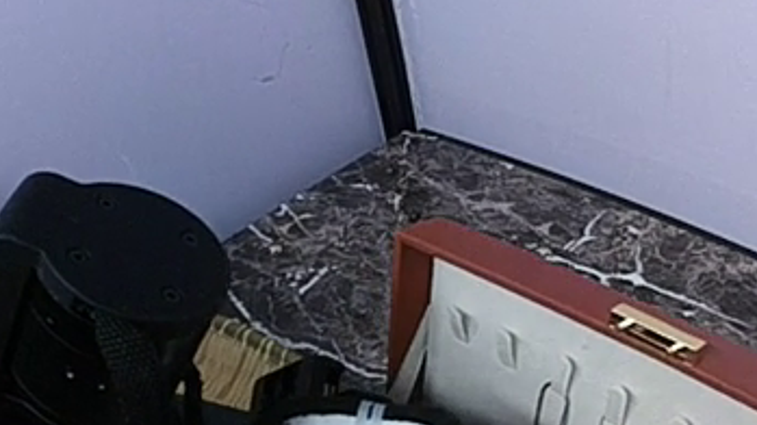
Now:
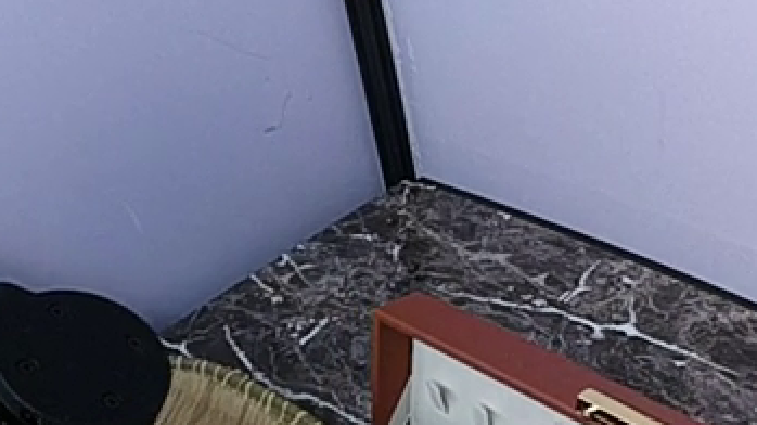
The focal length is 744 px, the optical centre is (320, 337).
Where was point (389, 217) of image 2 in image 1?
[389, 167]
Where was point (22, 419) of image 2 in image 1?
moved
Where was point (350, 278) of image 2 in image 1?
[350, 227]
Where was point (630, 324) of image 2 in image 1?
[636, 273]
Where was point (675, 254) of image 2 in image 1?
[682, 206]
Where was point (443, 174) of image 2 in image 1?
[444, 125]
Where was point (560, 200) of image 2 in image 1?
[564, 150]
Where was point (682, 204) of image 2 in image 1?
[689, 154]
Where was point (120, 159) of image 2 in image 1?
[115, 107]
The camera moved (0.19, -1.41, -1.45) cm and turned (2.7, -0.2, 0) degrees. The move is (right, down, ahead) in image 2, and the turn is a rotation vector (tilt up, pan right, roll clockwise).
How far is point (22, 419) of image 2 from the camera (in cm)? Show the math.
Match in image 1: it moved, so can't triangulate
Depth by eye ≈ 20.0 cm
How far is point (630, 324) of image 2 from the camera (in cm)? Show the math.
Match in image 1: (636, 273)
Lens distortion: too large to triangulate
Depth by eye ≈ 58.5 cm
